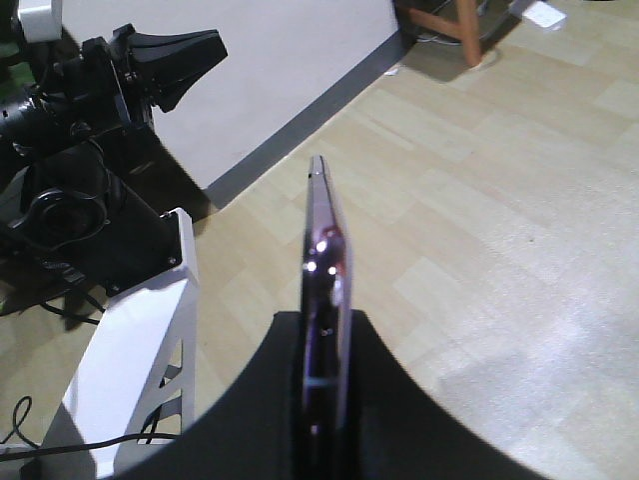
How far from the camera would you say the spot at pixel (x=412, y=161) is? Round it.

~1.5 meters

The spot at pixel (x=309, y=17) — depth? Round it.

~1.6 meters

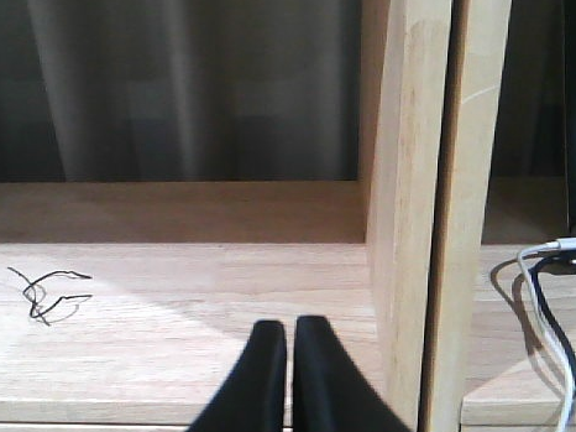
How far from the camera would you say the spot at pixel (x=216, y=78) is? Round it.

~0.6 meters

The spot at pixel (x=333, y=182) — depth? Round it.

~0.6 meters

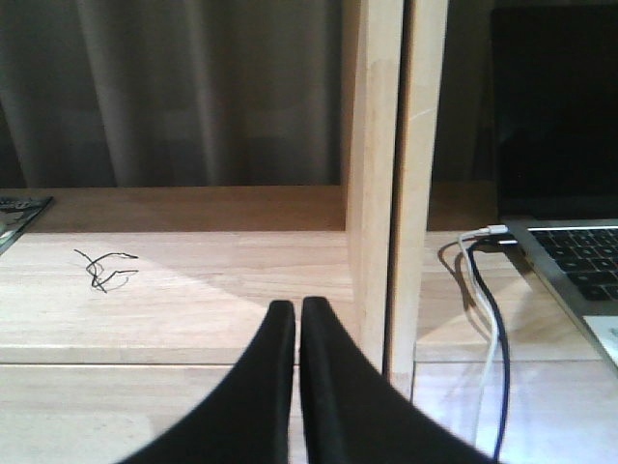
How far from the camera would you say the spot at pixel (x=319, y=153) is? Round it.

~0.7 meters

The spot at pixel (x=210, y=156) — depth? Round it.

~0.7 meters

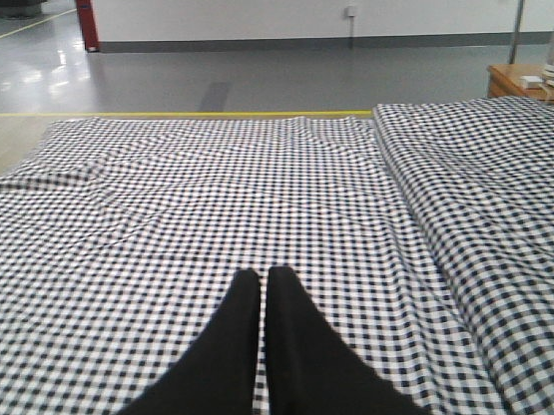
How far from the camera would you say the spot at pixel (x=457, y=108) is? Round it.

~1.3 meters

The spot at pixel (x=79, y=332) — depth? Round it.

~0.7 meters

